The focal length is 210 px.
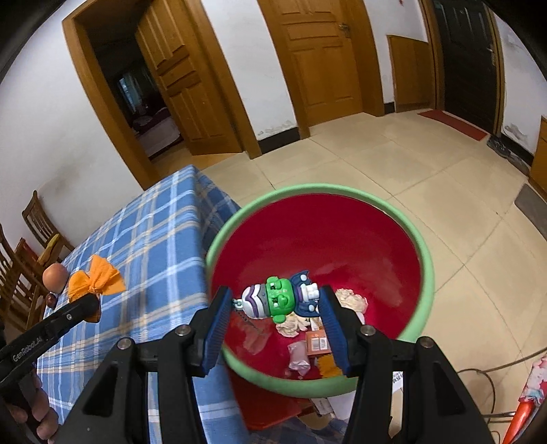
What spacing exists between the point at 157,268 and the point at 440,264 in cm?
90.1

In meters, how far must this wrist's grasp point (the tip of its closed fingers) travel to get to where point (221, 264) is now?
0.141

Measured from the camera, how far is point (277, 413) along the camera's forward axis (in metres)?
0.197

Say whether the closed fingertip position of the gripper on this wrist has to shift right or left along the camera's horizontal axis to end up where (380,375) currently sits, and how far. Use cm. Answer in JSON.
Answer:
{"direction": "right", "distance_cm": 3.3}

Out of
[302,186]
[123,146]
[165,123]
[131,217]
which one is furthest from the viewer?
[165,123]

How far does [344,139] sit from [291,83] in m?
0.602

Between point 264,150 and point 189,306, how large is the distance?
5.222 ft

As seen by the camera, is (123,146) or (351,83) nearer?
(123,146)

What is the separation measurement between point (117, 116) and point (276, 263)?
5.421 ft

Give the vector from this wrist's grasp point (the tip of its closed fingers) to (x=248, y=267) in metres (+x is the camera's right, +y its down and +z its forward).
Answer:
(-0.039, 0.007, 0.170)

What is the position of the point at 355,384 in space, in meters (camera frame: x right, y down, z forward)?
(0.055, 0.100, 0.110)

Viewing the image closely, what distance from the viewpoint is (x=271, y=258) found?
0.327 metres

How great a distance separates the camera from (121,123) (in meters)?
1.083

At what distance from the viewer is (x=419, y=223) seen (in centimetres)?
78.4

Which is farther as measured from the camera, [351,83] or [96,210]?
[351,83]

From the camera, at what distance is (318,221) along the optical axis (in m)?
0.297

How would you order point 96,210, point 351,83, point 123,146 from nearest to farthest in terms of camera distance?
1. point 123,146
2. point 96,210
3. point 351,83

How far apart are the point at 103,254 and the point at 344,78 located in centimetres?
219.8

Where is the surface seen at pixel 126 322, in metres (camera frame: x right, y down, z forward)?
(-0.171, 0.099, 0.184)

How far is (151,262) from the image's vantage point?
235mm

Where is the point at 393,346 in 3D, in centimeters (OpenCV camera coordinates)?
(4.9, 4.5, 6.8)

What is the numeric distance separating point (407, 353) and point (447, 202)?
3.742 ft

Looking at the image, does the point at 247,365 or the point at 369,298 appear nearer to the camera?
the point at 247,365

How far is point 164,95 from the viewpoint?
1559mm

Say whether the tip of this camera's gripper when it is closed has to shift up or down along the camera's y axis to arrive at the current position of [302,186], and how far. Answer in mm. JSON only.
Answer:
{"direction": "up", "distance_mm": 104}

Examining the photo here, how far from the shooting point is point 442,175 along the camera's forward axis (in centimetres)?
92.7

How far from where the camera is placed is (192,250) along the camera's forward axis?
226mm
